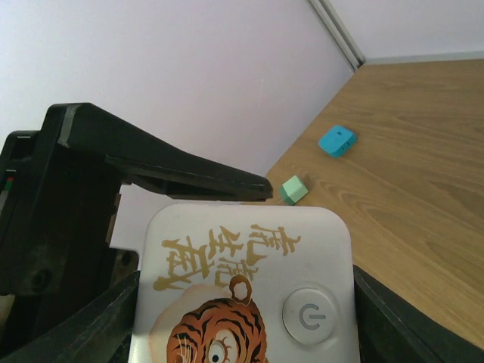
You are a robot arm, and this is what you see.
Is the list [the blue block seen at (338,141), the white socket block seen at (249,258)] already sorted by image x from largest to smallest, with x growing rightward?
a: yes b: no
a
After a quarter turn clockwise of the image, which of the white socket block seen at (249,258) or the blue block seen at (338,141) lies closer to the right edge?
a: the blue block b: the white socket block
a
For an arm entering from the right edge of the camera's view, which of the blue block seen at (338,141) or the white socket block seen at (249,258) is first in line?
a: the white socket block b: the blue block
b
